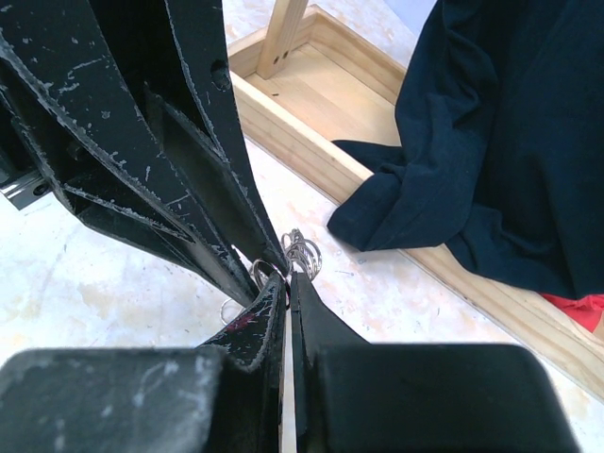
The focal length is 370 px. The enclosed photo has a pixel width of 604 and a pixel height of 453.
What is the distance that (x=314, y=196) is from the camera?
394mm

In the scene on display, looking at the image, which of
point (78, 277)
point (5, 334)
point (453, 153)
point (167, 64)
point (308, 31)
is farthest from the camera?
point (308, 31)

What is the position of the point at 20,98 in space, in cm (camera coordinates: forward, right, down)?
(9.1, -7.0, -3.3)

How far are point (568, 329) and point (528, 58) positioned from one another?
247 millimetres

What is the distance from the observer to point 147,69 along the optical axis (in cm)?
11.3

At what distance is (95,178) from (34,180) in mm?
24

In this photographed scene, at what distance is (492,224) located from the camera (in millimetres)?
356

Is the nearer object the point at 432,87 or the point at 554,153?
the point at 554,153

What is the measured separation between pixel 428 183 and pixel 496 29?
0.585ft

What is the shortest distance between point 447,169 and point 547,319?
172 mm

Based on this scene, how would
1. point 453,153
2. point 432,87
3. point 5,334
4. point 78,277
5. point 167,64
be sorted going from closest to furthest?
point 167,64 < point 5,334 < point 78,277 < point 453,153 < point 432,87

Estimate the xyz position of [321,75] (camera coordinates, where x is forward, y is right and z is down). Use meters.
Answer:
(0.507, 0.027, -0.213)

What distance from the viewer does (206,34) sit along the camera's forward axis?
105mm

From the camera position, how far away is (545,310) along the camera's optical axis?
34.3 centimetres

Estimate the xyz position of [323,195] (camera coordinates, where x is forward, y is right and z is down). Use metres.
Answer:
(0.398, 0.023, -0.036)

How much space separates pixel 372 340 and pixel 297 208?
0.146 metres

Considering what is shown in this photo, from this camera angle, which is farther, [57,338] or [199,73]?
[57,338]

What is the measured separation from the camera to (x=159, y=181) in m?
0.107

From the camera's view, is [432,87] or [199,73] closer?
[199,73]

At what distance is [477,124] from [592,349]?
241 millimetres

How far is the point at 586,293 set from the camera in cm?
30.8

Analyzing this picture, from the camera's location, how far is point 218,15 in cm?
10.6

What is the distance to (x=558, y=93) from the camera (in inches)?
10.83
